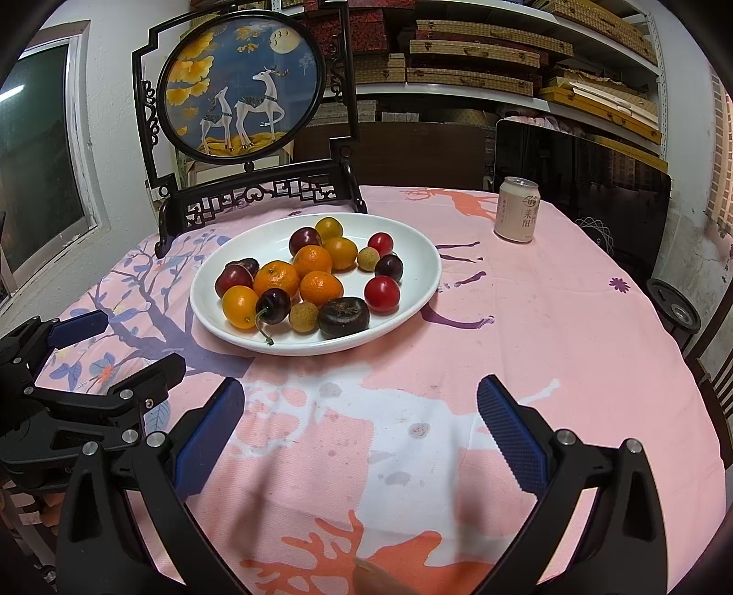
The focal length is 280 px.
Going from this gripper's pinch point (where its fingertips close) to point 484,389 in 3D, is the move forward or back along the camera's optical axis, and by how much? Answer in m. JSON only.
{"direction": "back", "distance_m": 0.025}

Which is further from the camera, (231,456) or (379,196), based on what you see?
(379,196)

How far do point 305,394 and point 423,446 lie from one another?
8.9cm

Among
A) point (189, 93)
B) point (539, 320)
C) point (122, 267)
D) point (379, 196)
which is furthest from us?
point (379, 196)

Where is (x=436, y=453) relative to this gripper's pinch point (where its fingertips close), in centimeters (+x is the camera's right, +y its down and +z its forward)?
(4.3, 5.7, 1.9)

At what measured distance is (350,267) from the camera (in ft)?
1.027

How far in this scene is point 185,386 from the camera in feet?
0.632

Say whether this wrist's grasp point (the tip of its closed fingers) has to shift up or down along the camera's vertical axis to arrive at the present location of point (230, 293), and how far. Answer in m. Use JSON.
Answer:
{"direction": "up", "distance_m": 0.041}

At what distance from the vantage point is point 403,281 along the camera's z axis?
0.285 metres

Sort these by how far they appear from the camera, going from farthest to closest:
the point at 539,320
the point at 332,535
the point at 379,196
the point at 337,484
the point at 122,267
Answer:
1. the point at 379,196
2. the point at 122,267
3. the point at 539,320
4. the point at 337,484
5. the point at 332,535

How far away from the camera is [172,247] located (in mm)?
425

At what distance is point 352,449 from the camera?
15.5cm

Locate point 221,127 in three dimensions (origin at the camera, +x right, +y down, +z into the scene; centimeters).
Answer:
(-24.6, -29.8, 37.8)

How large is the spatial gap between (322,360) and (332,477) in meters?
0.094

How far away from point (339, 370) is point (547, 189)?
3.618 feet

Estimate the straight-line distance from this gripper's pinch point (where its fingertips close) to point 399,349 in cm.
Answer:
9.7

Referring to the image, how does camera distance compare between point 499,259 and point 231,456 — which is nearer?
point 231,456

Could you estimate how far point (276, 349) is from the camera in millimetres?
180

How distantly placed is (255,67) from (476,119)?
962 mm

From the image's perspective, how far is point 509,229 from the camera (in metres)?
0.366

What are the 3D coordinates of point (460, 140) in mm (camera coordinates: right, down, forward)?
(389, -632, 947)

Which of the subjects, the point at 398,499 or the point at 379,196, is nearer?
the point at 398,499

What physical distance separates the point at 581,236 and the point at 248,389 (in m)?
0.539

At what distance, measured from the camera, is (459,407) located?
174 millimetres

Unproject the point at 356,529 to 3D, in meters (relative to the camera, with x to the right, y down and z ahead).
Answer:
(-0.004, 0.123, 0.113)

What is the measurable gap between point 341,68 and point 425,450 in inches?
21.81

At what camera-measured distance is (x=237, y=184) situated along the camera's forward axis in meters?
0.446
